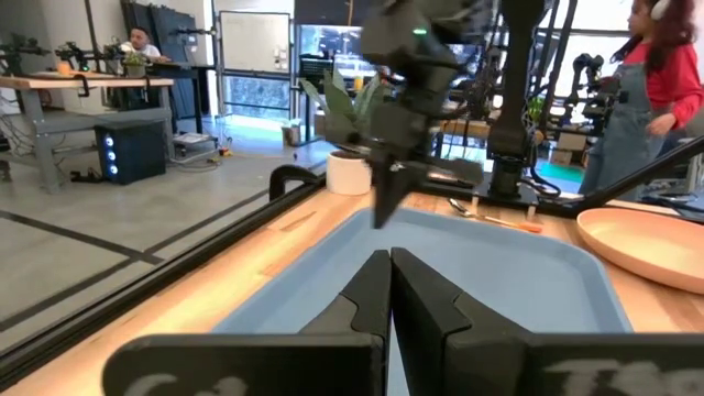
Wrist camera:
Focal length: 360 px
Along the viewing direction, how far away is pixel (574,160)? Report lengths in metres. Approximately 3.360 metres.
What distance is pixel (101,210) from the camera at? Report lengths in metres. About 2.323 metres from the camera.
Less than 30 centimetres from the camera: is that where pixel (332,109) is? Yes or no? No
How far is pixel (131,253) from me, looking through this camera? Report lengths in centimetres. About 186.4 centimetres from the camera.
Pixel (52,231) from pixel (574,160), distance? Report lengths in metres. Roughly 4.087 metres in a straight line.
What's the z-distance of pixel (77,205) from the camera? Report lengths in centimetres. Around 237.1 centimetres.
